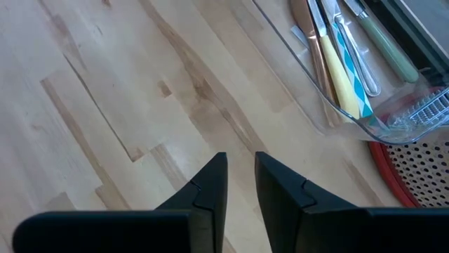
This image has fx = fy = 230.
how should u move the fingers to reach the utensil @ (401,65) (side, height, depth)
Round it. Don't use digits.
Twenty-one centimetres right, then three centimetres up, then nineteen centimetres forward.
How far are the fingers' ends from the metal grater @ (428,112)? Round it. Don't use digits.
Twenty centimetres.
